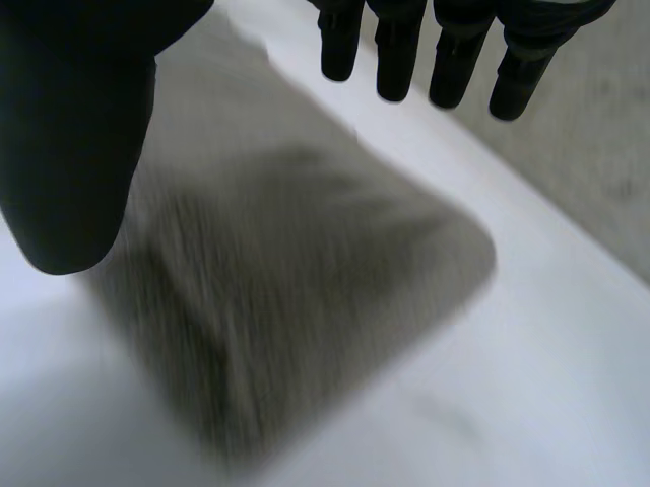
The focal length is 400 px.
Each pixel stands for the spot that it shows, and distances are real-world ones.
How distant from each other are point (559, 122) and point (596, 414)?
1.508 feet

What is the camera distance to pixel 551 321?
0.297m

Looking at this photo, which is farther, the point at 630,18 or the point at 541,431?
the point at 630,18

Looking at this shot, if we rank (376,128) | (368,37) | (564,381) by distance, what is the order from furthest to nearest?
(368,37)
(376,128)
(564,381)

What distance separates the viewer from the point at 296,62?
1.413 ft

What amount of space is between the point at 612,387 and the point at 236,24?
0.467m

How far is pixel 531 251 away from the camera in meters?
0.382

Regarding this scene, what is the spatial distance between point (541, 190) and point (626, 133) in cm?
12.1

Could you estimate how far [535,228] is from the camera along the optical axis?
17.44 inches

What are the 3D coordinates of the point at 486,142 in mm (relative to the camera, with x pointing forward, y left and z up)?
(633, -263, 155)

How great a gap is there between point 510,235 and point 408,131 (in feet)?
0.544

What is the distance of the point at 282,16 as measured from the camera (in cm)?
53.3

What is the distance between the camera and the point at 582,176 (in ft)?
1.827

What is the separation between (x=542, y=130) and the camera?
57.9 cm

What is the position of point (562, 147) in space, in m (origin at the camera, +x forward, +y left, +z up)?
(0.567, -0.344, 0.132)

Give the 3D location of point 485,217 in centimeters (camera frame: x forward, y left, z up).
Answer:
(38.2, -15.7, 2.2)

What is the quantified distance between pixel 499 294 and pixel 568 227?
1.111 feet

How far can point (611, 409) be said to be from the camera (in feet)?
0.819

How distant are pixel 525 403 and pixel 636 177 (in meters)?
0.464

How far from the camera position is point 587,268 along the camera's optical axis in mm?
444

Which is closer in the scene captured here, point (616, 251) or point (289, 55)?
point (289, 55)

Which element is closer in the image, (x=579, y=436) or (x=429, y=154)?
(x=579, y=436)

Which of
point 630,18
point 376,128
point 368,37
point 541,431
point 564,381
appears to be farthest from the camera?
point 368,37
